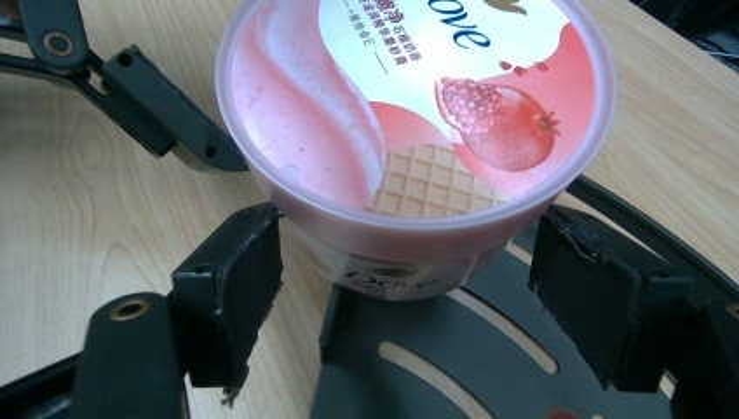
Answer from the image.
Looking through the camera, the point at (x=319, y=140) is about 7.2 centimetres away.
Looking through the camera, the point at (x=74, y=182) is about 19.9 centimetres away.
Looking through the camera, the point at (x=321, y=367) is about 16.0 centimetres away.
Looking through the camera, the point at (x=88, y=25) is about 27.2 centimetres away.
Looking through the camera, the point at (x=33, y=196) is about 19.2 centimetres away.
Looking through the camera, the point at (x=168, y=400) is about 4.6 centimetres away.
